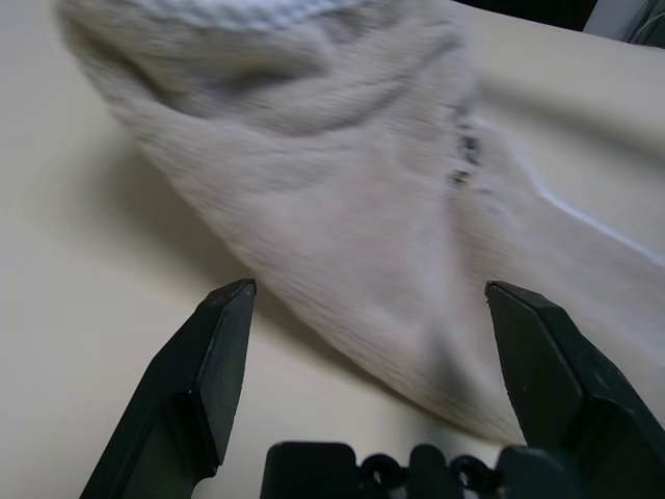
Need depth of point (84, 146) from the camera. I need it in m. 0.242 meters
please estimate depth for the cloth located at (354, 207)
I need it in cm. 19.0 centimeters
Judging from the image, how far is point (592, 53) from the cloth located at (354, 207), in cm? 55.9 centimeters
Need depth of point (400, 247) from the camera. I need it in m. 0.182 meters
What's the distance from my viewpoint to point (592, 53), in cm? 55.2 centimeters
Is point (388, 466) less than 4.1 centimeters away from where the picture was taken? No
